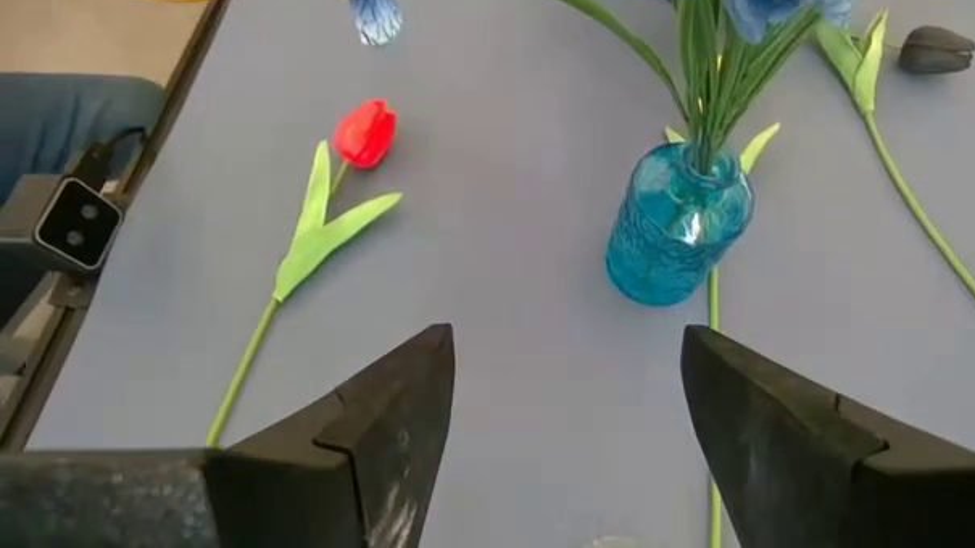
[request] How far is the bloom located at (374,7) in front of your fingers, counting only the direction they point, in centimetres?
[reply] approx. 2.0 cm
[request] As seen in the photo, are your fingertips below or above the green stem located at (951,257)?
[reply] below
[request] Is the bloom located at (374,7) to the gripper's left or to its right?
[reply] left
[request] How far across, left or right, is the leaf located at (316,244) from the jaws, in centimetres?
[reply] left: 13.9 cm
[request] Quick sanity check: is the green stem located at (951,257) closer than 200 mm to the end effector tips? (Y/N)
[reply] N
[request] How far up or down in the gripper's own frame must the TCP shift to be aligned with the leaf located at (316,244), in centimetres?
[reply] down: 4.7 cm
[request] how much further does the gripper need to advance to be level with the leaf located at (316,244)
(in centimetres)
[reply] approx. 20.6 cm
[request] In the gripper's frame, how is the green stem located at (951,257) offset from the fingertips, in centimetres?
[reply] right: 27.0 cm, down: 6.2 cm, forward: 22.3 cm
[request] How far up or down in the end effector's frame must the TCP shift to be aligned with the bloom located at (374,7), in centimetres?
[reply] up: 6.7 cm
